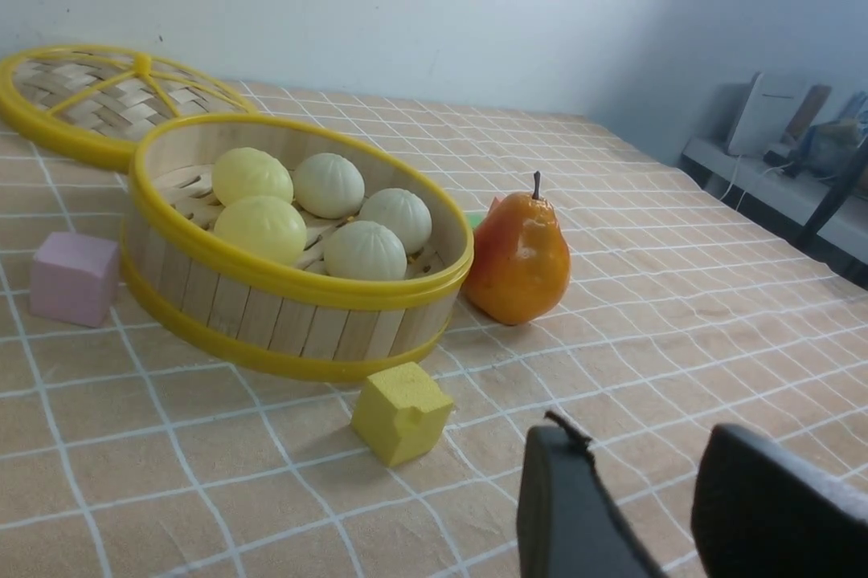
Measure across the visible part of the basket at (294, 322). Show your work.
True size ≈ 19.5 cm
Opposite edges: (132, 197), (453, 303)
Size in pixels = √((453 − 132)² + (303 − 197)²) = 338 px
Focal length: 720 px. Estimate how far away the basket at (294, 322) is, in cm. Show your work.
Distance = focal length × true size ÷ size in pixels = 720 × 19.5 ÷ 338 = 41.5 cm
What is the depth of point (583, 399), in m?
0.473
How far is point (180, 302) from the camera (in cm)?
39.5
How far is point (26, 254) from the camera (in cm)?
42.2
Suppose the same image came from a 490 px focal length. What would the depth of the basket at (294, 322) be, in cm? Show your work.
Distance = focal length × true size ÷ size in pixels = 490 × 19.5 ÷ 338 = 28.3 cm
